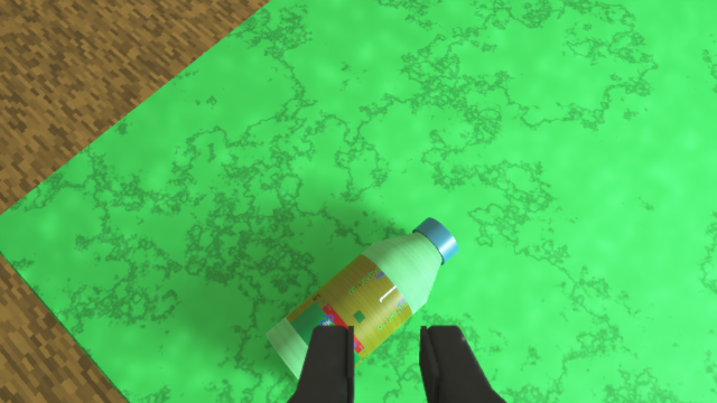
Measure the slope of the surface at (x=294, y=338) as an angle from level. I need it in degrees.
19
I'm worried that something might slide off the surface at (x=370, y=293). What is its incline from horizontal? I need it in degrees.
4
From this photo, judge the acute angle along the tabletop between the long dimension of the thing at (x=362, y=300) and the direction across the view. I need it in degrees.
41
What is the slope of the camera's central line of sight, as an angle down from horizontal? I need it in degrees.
68
